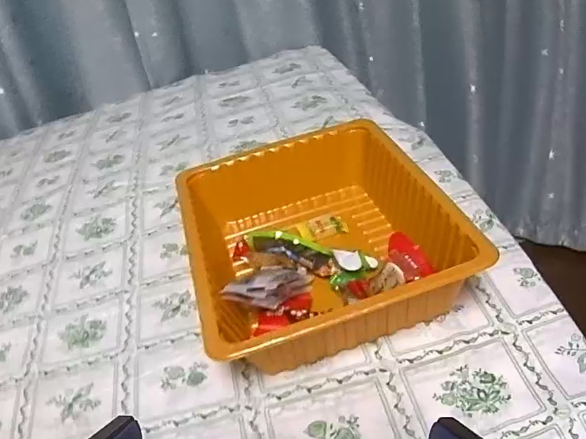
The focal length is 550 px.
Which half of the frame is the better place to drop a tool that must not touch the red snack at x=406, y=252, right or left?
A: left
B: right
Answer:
A
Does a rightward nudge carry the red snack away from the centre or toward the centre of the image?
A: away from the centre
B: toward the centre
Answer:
A
